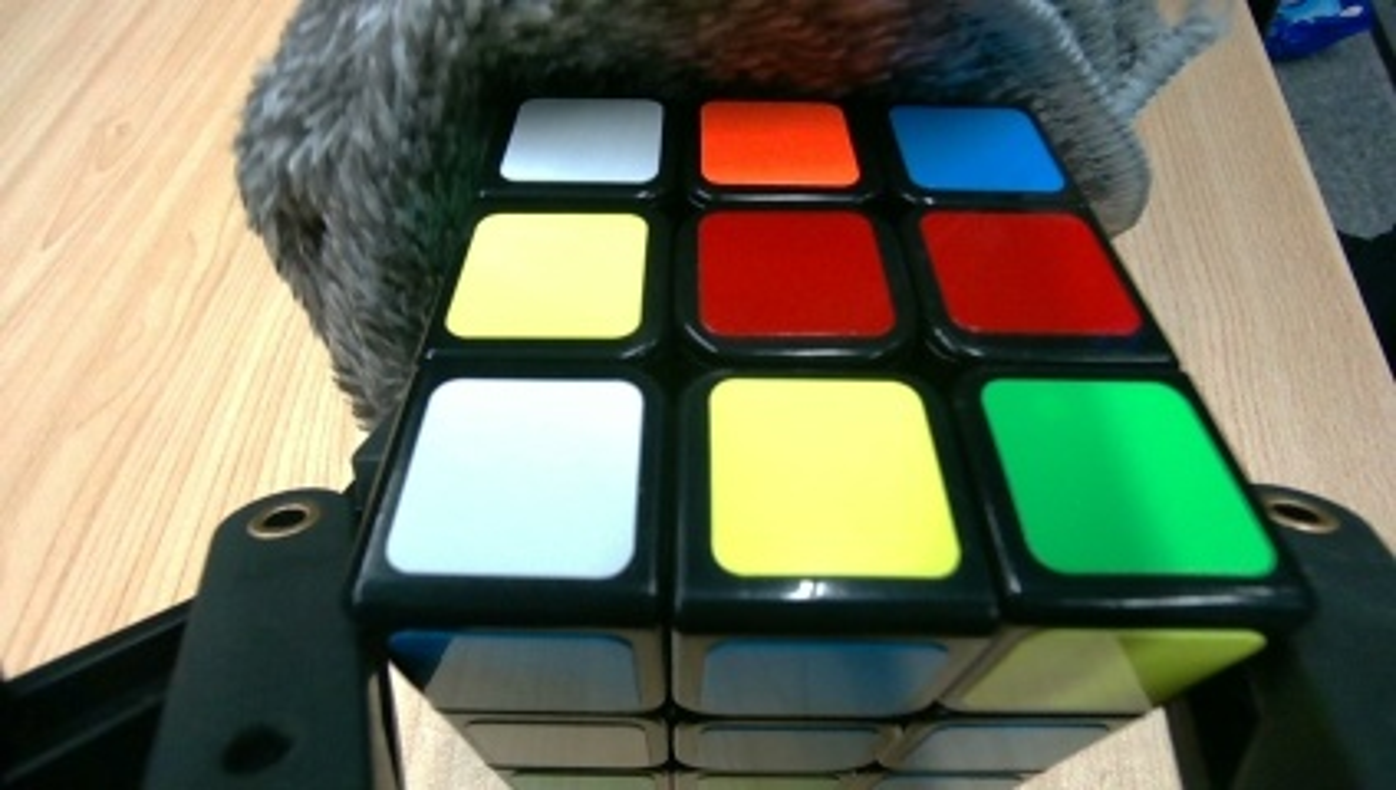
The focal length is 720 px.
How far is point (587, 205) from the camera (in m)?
0.080
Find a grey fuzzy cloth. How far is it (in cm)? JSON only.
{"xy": [386, 74], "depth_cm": 8.2}
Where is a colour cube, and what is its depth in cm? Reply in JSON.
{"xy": [821, 531], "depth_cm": 5.8}
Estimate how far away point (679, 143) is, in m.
0.087
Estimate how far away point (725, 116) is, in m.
0.090
